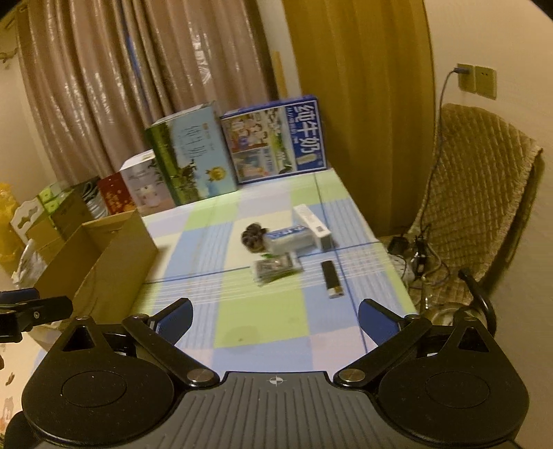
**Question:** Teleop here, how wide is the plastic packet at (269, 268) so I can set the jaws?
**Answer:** Approximately 1.9 in

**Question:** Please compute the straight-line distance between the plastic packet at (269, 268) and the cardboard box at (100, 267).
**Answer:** Approximately 12.6 in

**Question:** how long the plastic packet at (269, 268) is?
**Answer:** Approximately 3.4 in

